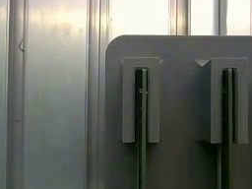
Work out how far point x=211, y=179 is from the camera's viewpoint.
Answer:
approximately 17.8 cm
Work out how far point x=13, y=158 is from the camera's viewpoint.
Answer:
approximately 18.9 cm
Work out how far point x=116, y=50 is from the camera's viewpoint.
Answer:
approximately 18.6 cm
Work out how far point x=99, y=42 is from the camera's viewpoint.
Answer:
approximately 19.3 cm
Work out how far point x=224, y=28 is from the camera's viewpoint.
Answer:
approximately 19.2 cm
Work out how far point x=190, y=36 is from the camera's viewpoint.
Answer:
approximately 18.6 cm
